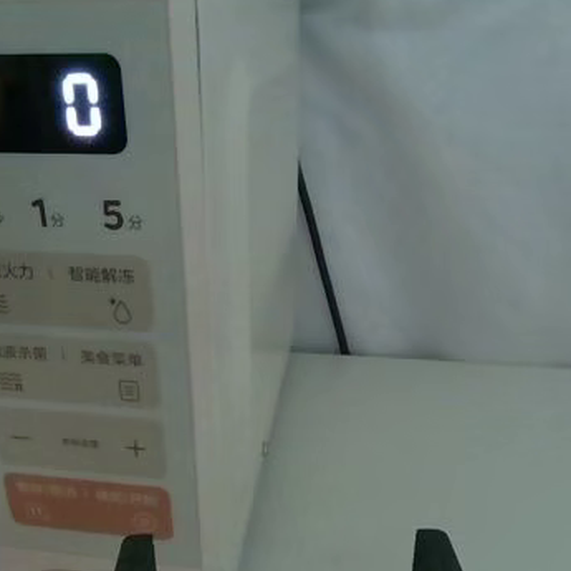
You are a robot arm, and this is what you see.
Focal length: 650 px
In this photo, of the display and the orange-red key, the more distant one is the orange-red key.
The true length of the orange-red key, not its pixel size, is 2 inches.
